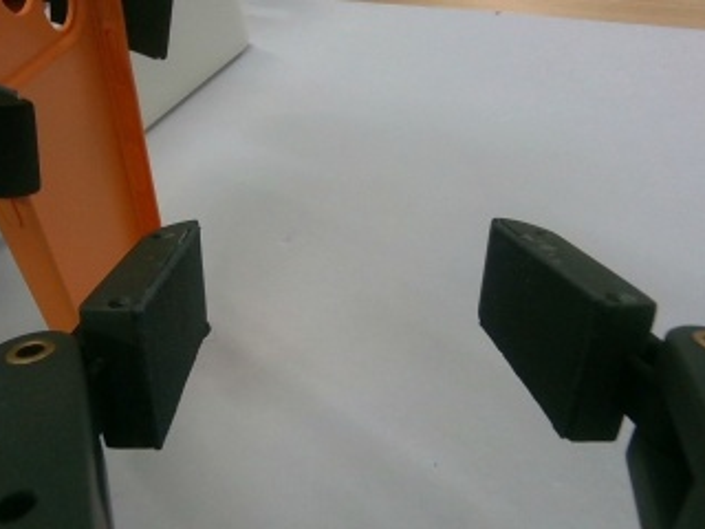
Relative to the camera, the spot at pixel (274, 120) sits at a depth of 34.3 cm.
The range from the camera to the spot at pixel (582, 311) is 8.0 cm.
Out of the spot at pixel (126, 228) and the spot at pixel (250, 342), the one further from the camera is the spot at pixel (250, 342).
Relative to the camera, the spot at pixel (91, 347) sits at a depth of 7.0 cm.
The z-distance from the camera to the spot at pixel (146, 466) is 19.6 cm.
